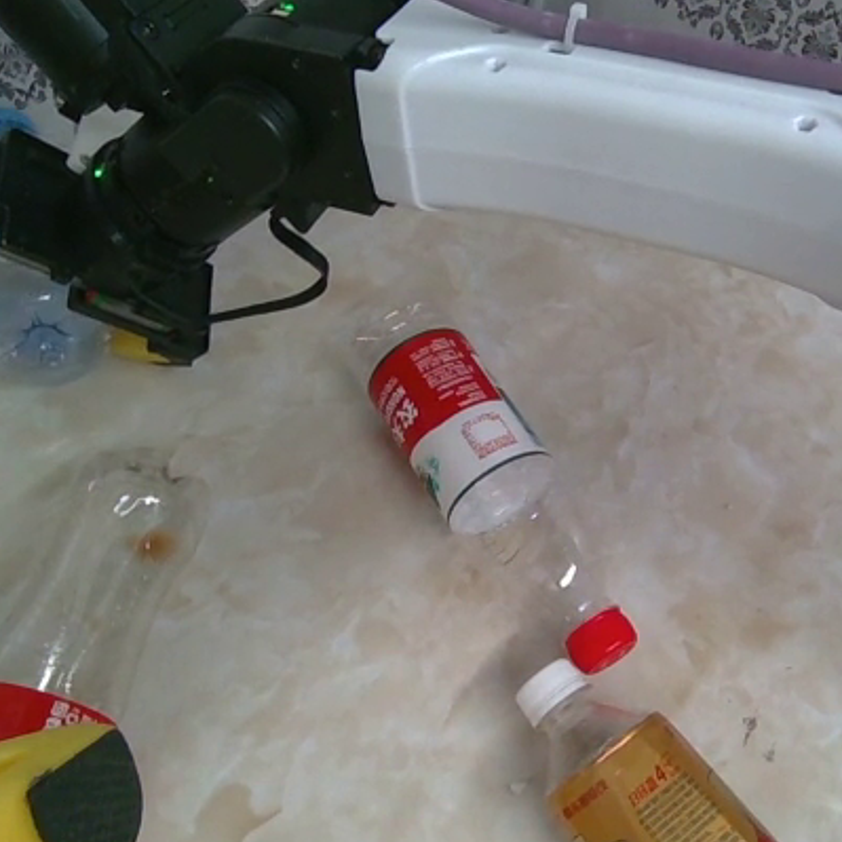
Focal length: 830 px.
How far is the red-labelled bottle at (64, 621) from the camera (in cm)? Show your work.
Real span ≈ 5.8 cm
Edge pixels: (20, 597), (138, 662)
Span in pixels = √((138 - 20)² + (662 - 597)²) = 135 px
Depth = focal length · real span / span in pixels = 830 · 5.8 / 135 = 35.7 cm
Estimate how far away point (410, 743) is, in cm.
38.2
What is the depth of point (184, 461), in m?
0.44
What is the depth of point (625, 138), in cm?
24.3
